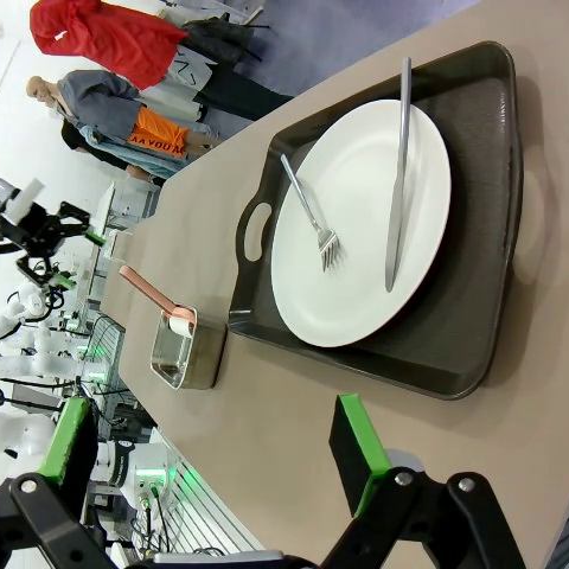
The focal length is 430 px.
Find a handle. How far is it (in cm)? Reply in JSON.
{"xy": [125, 272], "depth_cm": 66.6}
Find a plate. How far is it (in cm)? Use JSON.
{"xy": [336, 307], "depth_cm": 41.1}
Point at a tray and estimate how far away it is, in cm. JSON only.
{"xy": [436, 349], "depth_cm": 30.4}
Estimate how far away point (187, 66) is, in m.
2.029
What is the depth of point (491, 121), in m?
0.287
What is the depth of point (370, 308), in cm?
36.6
